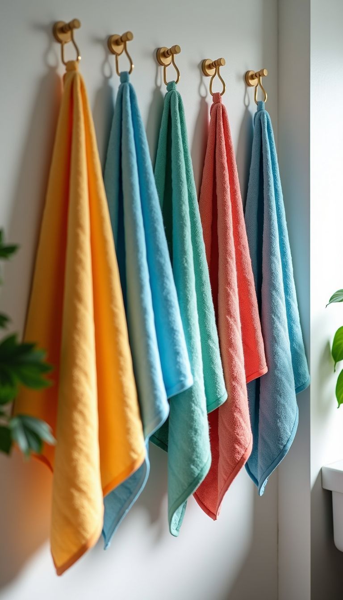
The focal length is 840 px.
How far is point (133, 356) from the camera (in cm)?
114.9
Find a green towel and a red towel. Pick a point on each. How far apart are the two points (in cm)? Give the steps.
Green towel: at (193, 315), depth ≈ 121.1 cm
Red towel: at (227, 309), depth ≈ 129.5 cm
Offset in the image plane ≈ 5.5 cm
Depth offset = 129.5 − 121.1 = 8.4 cm
Straight-line distance = √(offset in the image plane² + depth offset²) = √(5.5² + 8.4²) = 10.0 cm
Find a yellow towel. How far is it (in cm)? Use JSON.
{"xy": [80, 338], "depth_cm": 106.4}
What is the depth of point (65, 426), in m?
1.057
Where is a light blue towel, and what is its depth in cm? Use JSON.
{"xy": [142, 284], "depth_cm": 113.7}
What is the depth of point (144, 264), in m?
1.141
